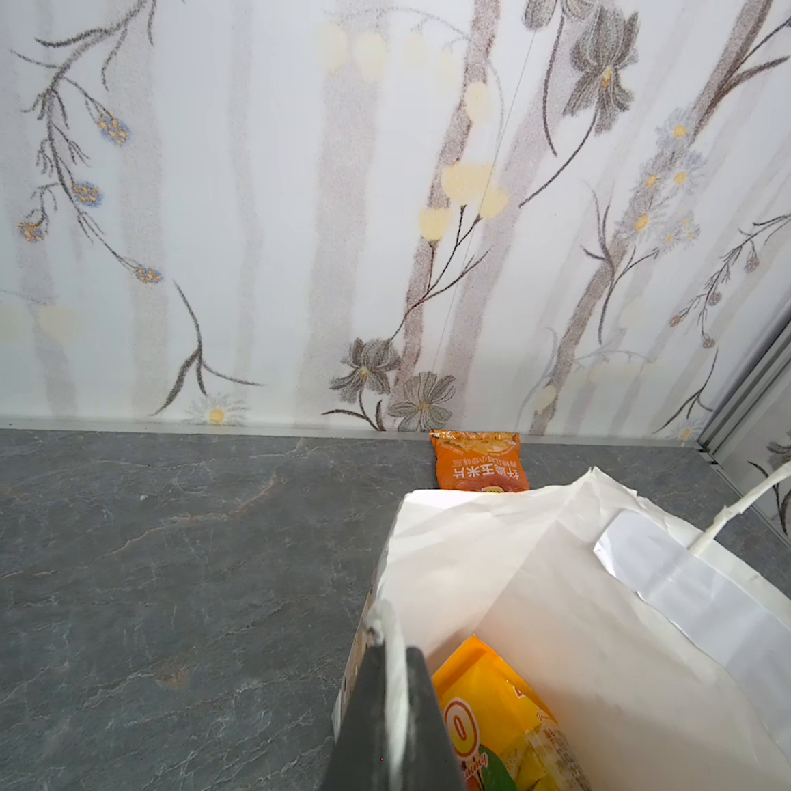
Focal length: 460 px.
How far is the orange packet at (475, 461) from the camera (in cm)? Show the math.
Actual span ≈ 11.4 cm
Opposite edges: (436, 460), (521, 463)
Span in pixels = sqrt((521 - 436)^2 + (463 - 460)^2) = 85 px
Depth = focal length * actual span / span in pixels = 460 * 11.4 / 85 = 61.7 cm
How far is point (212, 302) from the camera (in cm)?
51.9
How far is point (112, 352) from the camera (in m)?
0.521
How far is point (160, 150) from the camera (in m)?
0.424
